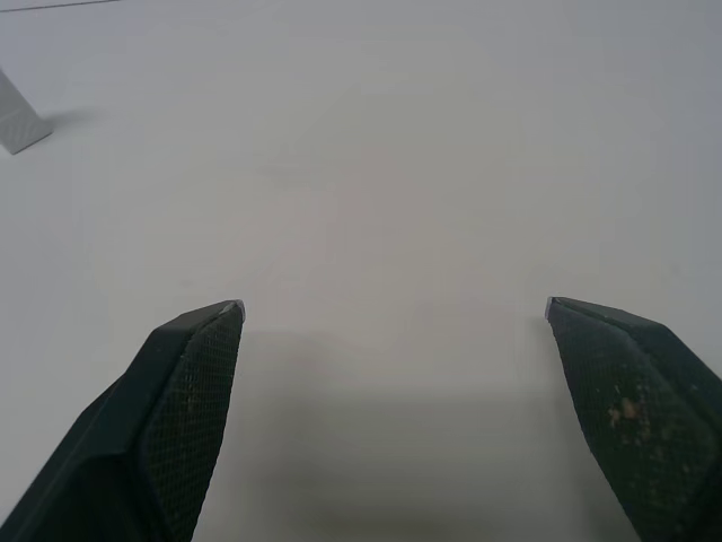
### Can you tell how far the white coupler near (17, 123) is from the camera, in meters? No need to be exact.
0.19 meters.

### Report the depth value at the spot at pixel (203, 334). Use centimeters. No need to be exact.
8 centimeters.

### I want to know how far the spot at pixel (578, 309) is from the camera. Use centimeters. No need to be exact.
9 centimeters.

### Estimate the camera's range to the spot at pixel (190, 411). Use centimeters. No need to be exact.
7 centimeters.

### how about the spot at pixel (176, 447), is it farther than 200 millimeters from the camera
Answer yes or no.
No.

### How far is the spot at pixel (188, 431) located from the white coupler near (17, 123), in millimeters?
196 millimeters.

